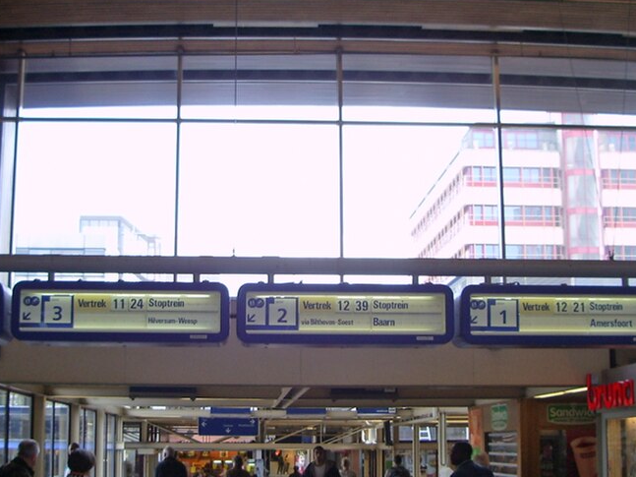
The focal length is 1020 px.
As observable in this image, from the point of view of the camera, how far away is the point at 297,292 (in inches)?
359

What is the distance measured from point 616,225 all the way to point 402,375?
13.0ft

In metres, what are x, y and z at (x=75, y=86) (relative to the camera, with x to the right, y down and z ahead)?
(-3.72, -2.34, 15.45)

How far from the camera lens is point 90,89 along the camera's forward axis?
15.5m

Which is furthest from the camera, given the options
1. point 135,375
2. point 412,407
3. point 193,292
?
point 412,407

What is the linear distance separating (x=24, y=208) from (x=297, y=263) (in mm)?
7184

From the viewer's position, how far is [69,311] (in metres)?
9.00

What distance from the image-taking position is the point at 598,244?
49.7 feet

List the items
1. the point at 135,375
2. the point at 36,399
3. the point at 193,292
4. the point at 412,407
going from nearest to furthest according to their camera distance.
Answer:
1. the point at 193,292
2. the point at 135,375
3. the point at 36,399
4. the point at 412,407

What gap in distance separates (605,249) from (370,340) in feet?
23.4

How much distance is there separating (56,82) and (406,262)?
8.26m

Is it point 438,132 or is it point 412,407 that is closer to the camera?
point 438,132

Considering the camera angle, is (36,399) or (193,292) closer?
(193,292)

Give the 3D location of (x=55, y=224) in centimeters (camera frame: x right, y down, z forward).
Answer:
(-390, -21, 1490)

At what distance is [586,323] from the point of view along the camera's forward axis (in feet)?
30.5

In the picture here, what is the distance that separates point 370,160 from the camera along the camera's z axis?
50.4ft

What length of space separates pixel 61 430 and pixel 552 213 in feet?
36.1

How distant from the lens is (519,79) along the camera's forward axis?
15.9 metres

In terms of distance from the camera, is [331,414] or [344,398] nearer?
[344,398]

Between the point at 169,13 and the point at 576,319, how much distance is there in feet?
25.3

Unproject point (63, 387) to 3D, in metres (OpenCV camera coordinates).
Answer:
(-4.33, 2.54, 16.99)

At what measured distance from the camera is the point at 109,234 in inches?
587

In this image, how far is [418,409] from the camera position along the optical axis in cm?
2404
